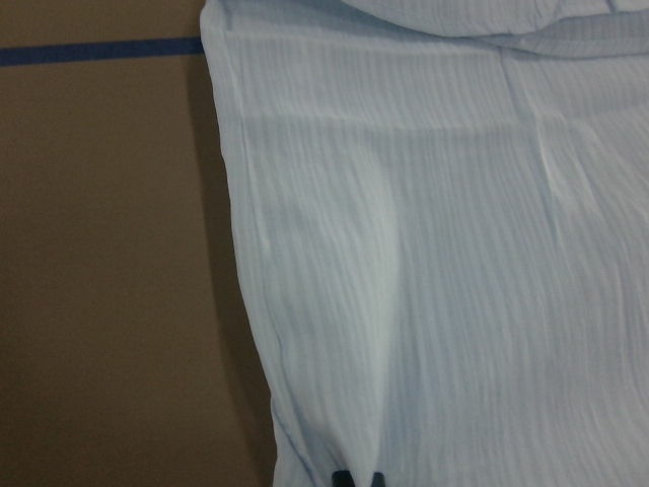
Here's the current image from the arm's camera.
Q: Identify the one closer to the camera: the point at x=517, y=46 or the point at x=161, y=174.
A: The point at x=161, y=174 is nearer.
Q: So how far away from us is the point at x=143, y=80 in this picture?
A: Around 0.220 metres.
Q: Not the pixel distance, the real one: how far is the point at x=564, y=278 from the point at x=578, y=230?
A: My estimate is 0.026 metres.
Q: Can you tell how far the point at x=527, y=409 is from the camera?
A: Approximately 0.199 metres.
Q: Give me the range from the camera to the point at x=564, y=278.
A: The depth is 0.216 metres.
